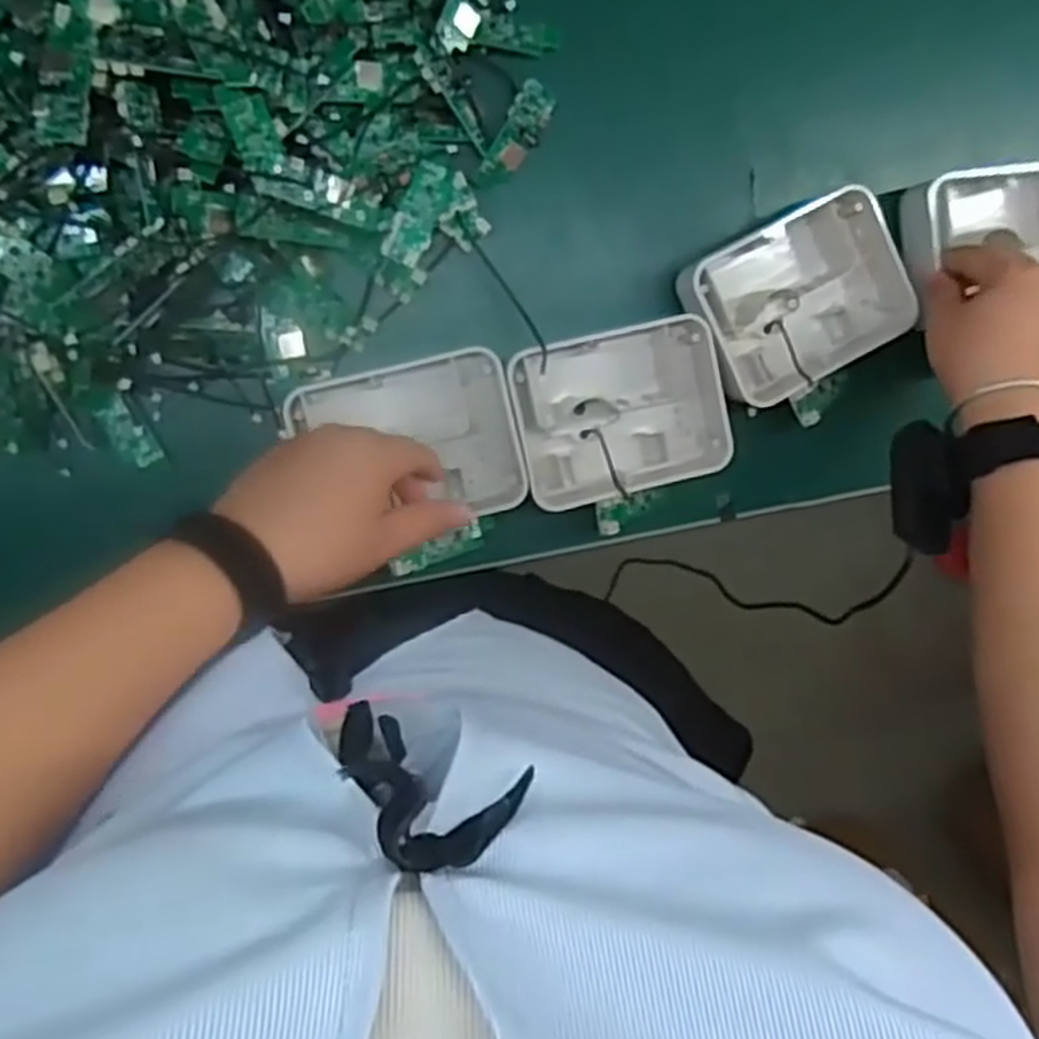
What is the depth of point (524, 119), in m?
0.558
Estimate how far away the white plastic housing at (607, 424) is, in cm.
57.6
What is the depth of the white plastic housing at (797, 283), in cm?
58.7
